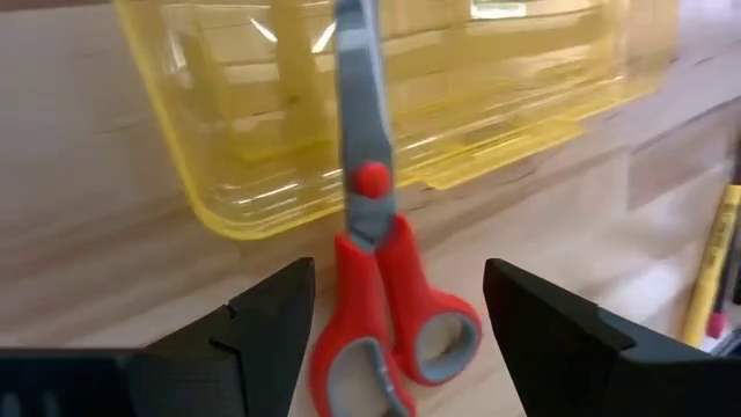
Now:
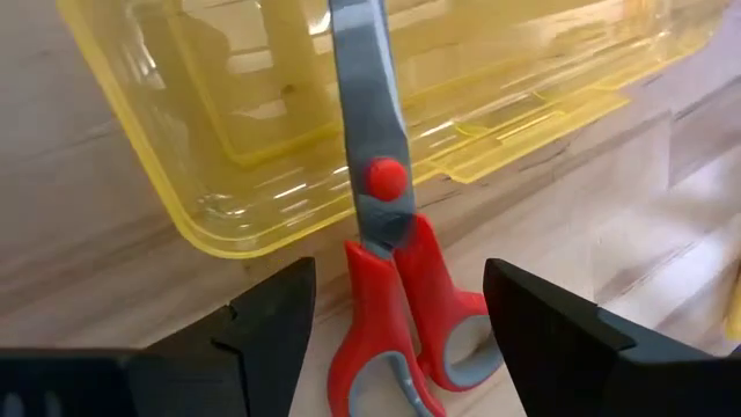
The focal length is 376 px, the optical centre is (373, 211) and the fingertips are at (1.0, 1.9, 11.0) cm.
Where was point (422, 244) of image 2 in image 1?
[401, 242]
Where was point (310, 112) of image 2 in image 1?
[309, 122]
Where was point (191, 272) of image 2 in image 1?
[195, 253]
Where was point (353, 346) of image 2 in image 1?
[334, 334]
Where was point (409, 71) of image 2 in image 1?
[401, 92]
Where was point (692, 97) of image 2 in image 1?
[649, 134]
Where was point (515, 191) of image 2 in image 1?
[487, 205]
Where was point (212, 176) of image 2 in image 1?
[221, 169]
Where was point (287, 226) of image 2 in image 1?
[283, 217]
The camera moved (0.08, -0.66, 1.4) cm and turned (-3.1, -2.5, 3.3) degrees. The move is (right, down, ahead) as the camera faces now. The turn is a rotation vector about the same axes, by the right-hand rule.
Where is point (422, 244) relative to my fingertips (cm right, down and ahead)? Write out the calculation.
Match in image 1: (401, 242)
Lens distortion: small
Without the rotation = (401, 242) rotated by (3.1, 2.5, -3.3) degrees = (419, 220)
Disparity in y = 220 - 244 = -24 px
Pixels from centre = 220 - 211 = 9 px
Depth = (focal length · move down - pixels from centre · move ahead) / disparity = (376 · (-0.66) - 9 · 1.4) / (-24) = (-248.16 - 12.6) / (-24) = -260.76 / (-24) = 10.9 cm
Right of the camera = (x - centre x) · depth / focal length = (422 - 373) · 10.9 / 376 = 1.4 cm
Down from the camera = (y - centre y) · depth / focal length = (244 - 211) · 10.9 / 376 = 1.0 cm
From the fingertips = (right, down, depth) - fingertips = (1.4, 1.0, 10.9) - (1.0, 1.9, 11.0) = (0.4, -0.9, -0.1) cm
Between the fingers? yes
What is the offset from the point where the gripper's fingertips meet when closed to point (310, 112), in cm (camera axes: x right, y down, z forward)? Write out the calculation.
Match in image 1: (309, 122)
Lens distortion: small
Without the rotation = (309, 122) rotated by (3.1, 2.5, -3.3) degrees = (319, 104)
Disparity in x = 319 - 310 = 9 px, too small to triangulate
Depth by eye ≈ 10.2 cm
Right of the camera = (x - centre x) · depth / focal length = (310 - 373) · 10.2 / 376 = -1.7 cm
Down from the camera = (y - centre y) · depth / focal length = (112 - 211) · 10.2 / 376 = -2.7 cm
From the fingertips = (right, down, depth) - fingertips = (-1.7, -2.7, 10.2) - (1.0, 1.9, 11.0) = (-2.7, -4.6, -0.8) cm
Between the fingers? no
